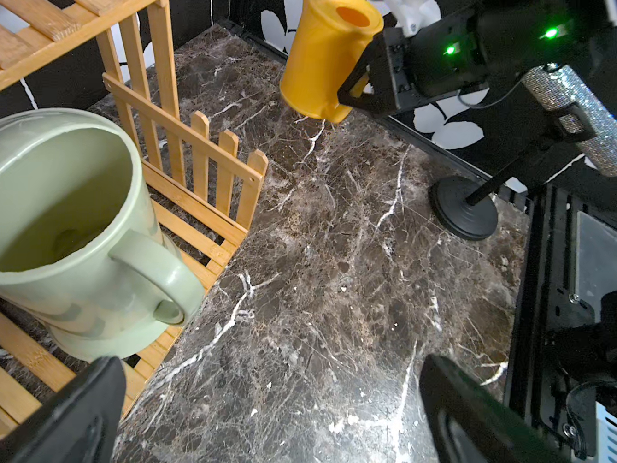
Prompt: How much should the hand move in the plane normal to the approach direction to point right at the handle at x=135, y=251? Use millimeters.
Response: 78 millimeters left, 21 millimeters down

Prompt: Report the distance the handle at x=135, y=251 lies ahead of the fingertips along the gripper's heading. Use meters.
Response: About 0.084 meters

